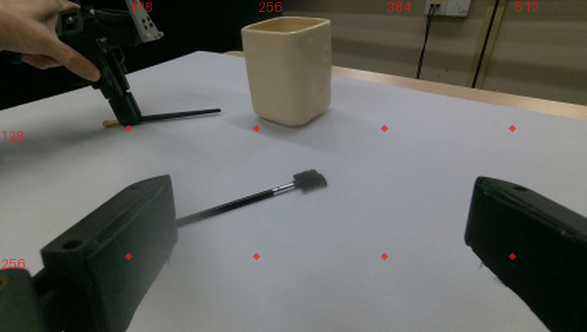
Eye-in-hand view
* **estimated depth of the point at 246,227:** 238 millimeters.
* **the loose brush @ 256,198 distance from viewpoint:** 265 millimeters.
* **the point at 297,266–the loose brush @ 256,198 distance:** 80 millimeters.
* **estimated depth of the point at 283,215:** 247 millimeters.
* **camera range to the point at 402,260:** 202 millimeters.
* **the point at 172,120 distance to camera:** 407 millimeters.
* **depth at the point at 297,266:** 205 millimeters.
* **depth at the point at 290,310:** 179 millimeters.
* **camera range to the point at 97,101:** 487 millimeters.
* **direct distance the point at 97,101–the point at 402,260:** 512 millimeters.
